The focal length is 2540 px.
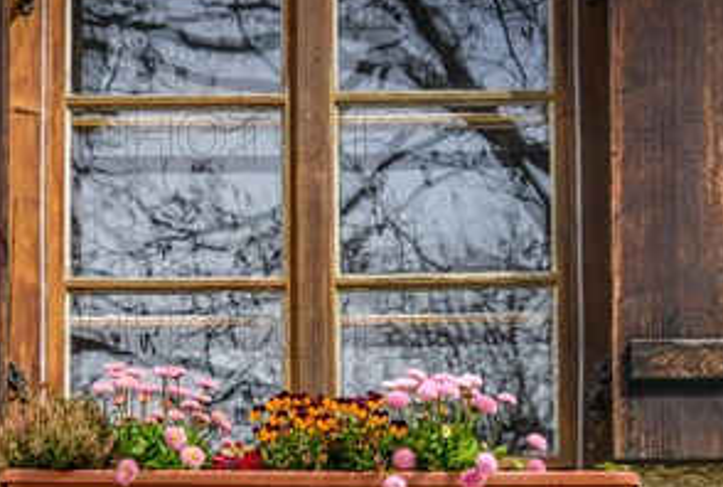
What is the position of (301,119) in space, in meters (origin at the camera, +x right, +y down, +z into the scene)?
(-0.13, -0.26, 5.28)

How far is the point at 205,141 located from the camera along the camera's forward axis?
210 inches

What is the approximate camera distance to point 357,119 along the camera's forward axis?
5.33 metres

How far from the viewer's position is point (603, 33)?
208 inches

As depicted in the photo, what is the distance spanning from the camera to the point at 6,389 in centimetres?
505

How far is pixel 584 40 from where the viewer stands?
5300 millimetres

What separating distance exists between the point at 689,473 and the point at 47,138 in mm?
1483

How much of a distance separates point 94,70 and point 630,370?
1.30m

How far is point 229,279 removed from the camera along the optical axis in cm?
526

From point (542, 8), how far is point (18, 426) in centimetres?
147

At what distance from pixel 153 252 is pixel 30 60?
18.7 inches

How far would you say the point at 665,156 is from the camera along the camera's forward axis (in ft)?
16.7

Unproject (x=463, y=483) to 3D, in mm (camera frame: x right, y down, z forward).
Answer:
(184, 433, 4596)

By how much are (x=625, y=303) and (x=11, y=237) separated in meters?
1.25

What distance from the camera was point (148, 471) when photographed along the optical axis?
15.4 ft

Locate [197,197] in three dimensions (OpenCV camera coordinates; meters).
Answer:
(-0.34, -0.10, 5.31)

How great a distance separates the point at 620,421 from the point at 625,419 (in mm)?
11

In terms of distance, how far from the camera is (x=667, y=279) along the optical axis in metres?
5.07
